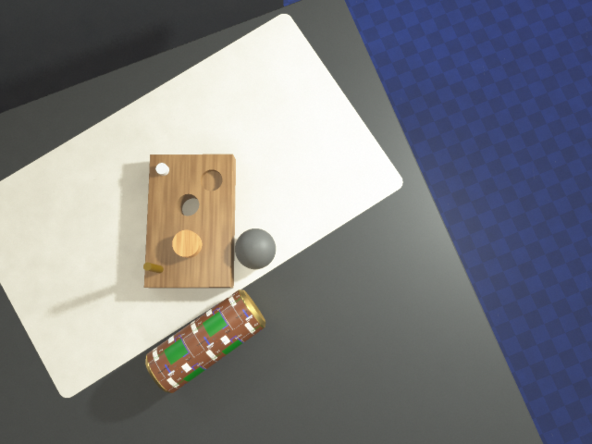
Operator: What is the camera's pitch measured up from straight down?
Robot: about 9 deg
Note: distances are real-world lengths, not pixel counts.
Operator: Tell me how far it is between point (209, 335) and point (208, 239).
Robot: about 11.3 cm
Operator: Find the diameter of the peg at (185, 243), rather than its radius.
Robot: about 3.1 cm
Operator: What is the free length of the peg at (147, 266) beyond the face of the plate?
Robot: about 4.8 cm
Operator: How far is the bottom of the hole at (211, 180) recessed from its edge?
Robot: about 0.7 cm
